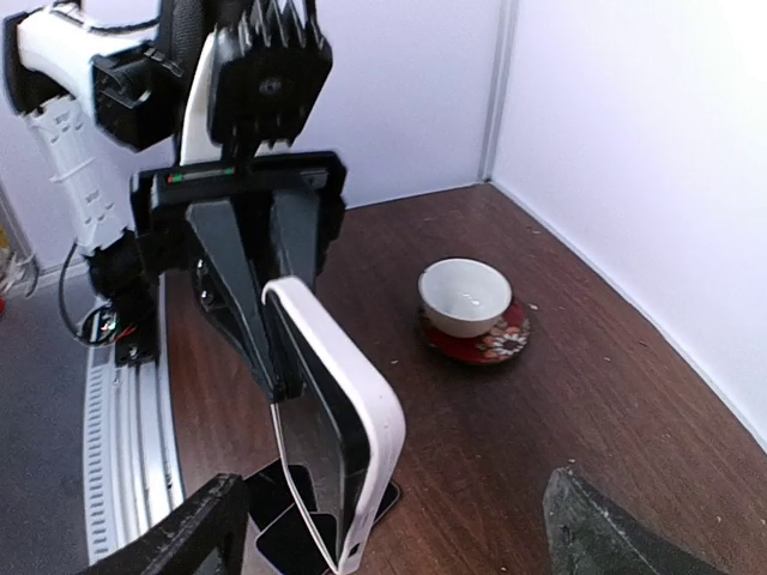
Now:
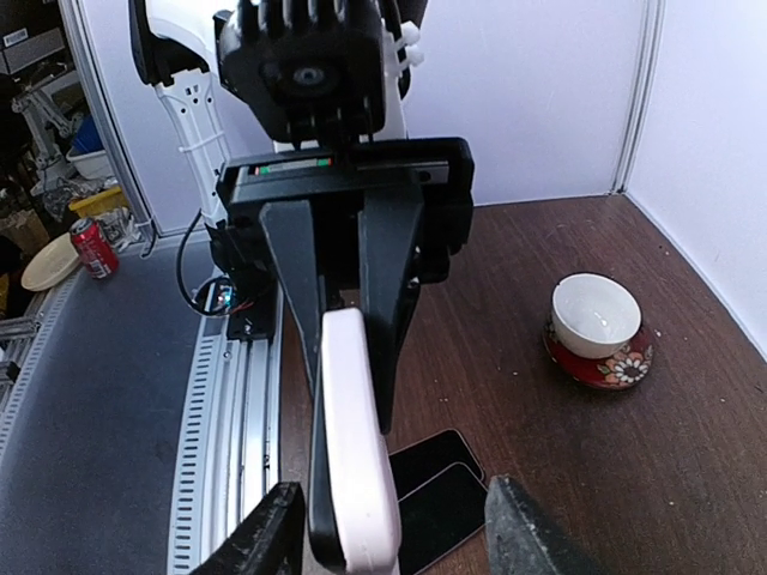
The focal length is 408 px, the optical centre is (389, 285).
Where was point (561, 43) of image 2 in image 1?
[417, 45]
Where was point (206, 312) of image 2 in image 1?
[93, 342]
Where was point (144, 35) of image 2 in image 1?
[16, 66]
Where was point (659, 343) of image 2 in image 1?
[536, 315]
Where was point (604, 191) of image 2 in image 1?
[470, 182]
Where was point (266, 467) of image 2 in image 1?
[169, 487]
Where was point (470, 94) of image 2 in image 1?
[329, 101]
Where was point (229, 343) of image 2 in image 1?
[118, 370]
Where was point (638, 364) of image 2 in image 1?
[516, 337]
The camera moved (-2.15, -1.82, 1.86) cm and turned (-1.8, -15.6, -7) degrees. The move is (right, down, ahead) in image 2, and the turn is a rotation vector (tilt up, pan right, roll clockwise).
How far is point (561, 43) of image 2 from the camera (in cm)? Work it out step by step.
Match in image 1: (417, 45)
Lens distortion: too large to triangulate
Depth by eye ≈ 59.7 cm
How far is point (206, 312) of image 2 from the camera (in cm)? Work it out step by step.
Match in image 1: (93, 342)
Lens distortion: too large to triangulate
Depth by eye ≈ 56.5 cm
